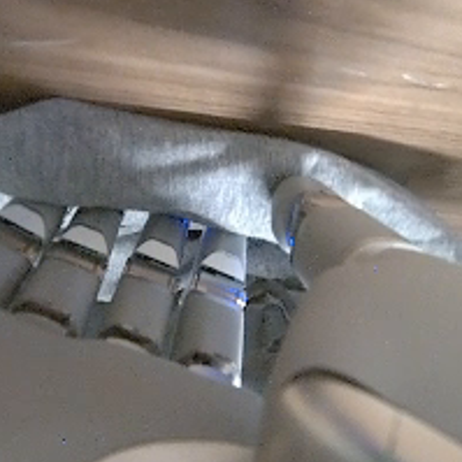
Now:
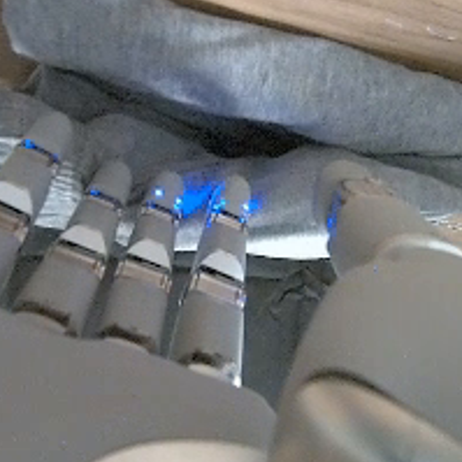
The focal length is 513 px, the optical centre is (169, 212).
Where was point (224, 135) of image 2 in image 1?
hidden
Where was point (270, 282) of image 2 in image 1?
hidden
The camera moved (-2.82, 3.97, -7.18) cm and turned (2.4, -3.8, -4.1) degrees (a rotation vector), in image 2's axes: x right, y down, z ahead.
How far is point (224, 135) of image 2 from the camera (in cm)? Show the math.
Same point in image 1: hidden, so can't triangulate
Depth by eye ≈ 21.7 cm
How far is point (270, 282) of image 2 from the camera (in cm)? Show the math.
Same point in image 1: hidden, so can't triangulate
Depth by eye ≈ 70.6 cm
